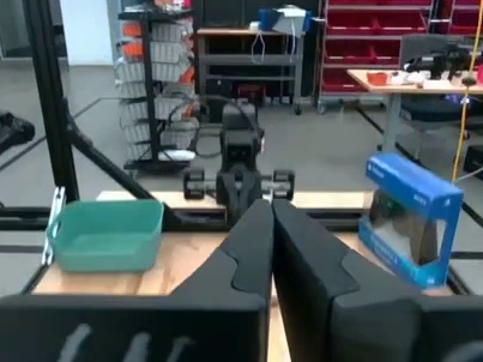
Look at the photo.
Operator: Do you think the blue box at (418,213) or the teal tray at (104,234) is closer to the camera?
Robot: the blue box
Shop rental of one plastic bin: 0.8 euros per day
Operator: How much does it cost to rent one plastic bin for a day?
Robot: It costs 0.8 euros per day.
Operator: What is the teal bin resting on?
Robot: A wooden tabletop
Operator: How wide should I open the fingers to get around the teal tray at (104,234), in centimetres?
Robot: 19.9 cm
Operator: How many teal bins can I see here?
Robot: There is one teal bin.
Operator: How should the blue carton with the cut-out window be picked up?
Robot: Grip it gently by its solid sides and avoid squeezing around the window, so the carton doesn't crumple.
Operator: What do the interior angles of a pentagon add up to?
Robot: The interior angles of a pentagon add up to 540 degrees.
